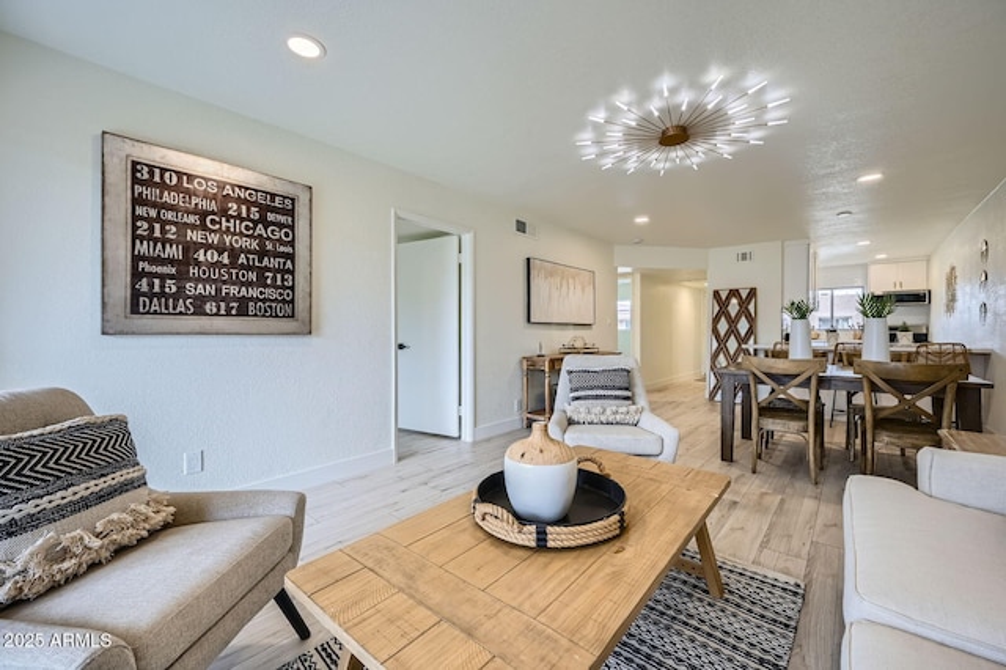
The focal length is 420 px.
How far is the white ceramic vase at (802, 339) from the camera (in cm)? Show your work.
Opposite edges: (799, 318), (800, 359)
Physical span ≈ 33.4 cm
Span in pixels = sqrt((800 - 799)^2 + (359 - 318)^2) = 41 px
Depth = focal length * physical span / span in pixels = 420 * 33.4 / 41 = 342.1 cm
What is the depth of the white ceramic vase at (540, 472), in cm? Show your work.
Opposite edges: (540, 421), (540, 522)
Physical span ≈ 27.9 cm
Span in pixels = 522 - 421 = 101 px
Depth = focal length * physical span / span in pixels = 420 * 27.9 / 101 = 116.0 cm
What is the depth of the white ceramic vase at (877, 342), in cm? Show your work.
Opposite edges: (876, 317), (876, 361)
Physical span ≈ 32.1 cm
Span in pixels = 361 - 317 = 44 px
Depth = focal length * physical span / span in pixels = 420 * 32.1 / 44 = 306.4 cm
